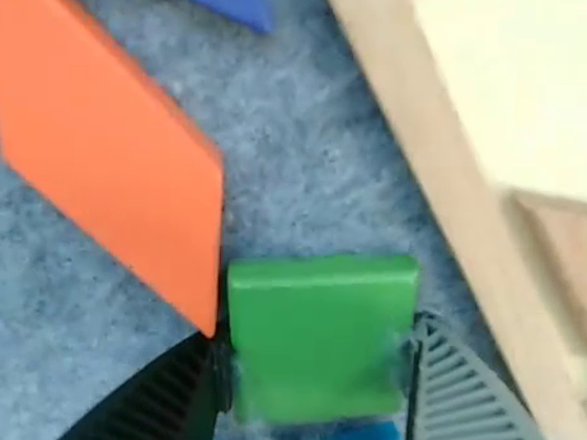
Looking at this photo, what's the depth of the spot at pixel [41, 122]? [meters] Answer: Approx. 0.085 m.
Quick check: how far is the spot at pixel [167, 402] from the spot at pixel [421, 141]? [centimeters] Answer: Approx. 6.0 cm.
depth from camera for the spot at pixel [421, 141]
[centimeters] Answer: Approx. 9.0 cm.
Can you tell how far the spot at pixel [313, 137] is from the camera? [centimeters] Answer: Approx. 9.7 cm.
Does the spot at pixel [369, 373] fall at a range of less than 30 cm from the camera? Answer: Yes.
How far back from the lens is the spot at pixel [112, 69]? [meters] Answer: Approx. 0.082 m.
